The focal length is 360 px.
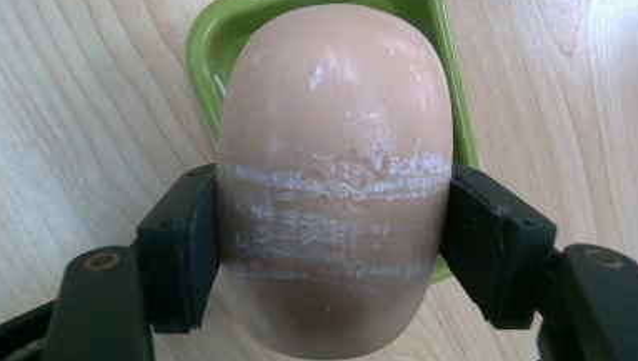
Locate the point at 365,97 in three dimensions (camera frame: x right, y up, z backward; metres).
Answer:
(0.009, 0.016, -0.071)

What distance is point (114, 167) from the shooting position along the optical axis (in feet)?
0.497

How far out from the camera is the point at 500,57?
7.04 inches

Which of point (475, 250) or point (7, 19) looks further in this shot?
point (7, 19)

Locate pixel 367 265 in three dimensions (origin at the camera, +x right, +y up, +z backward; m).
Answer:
(0.010, -0.018, -0.077)

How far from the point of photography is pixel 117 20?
140mm

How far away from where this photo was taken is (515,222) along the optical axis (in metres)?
0.069

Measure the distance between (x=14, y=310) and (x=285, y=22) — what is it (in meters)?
0.176

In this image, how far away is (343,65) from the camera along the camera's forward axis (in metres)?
0.071

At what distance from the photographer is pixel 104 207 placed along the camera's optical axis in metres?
0.154

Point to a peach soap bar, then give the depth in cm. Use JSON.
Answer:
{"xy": [335, 170], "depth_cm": 7.2}

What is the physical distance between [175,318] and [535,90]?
0.196 metres

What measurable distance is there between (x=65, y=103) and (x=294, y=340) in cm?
13.1

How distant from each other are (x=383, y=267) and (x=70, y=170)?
0.139m

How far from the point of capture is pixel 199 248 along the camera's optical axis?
0.072 meters

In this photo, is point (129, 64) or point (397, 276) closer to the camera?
point (397, 276)

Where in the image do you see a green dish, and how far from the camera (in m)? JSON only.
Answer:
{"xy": [224, 35], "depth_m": 0.119}

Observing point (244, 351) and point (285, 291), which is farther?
point (244, 351)

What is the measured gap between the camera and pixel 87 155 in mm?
148
